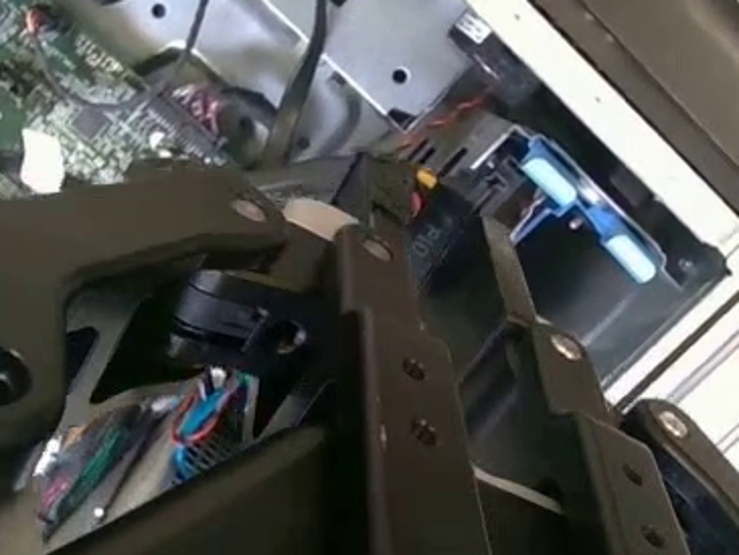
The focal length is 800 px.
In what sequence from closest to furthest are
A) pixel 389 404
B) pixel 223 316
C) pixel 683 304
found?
pixel 389 404
pixel 223 316
pixel 683 304

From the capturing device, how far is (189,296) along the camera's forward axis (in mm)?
104

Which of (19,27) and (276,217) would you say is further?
(19,27)

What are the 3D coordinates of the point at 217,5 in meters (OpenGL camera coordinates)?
(-0.064, 0.115, -0.338)

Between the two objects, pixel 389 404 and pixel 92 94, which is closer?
pixel 389 404

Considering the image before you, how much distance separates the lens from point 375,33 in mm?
255

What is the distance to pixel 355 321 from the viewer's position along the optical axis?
9.9 cm

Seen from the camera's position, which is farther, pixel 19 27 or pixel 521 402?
pixel 19 27

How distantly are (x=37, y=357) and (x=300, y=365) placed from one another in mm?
46

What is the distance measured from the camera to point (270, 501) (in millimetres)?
76

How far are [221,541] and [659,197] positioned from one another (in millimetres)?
164

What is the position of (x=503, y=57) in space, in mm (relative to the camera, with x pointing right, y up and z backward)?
(36, 59, -213)

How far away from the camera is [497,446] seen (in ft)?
0.38

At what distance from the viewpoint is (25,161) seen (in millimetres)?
240

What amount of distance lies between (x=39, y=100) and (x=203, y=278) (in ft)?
0.89

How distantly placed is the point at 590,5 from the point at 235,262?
0.397 ft

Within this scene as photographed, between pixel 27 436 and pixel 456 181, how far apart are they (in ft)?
0.54

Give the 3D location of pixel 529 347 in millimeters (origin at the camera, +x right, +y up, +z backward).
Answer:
(24, -11, -122)

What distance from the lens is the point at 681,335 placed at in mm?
212

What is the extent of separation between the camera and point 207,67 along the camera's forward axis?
341 millimetres

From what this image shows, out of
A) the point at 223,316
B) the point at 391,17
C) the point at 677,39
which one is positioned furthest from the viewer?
the point at 391,17

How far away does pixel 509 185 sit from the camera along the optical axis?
0.22m
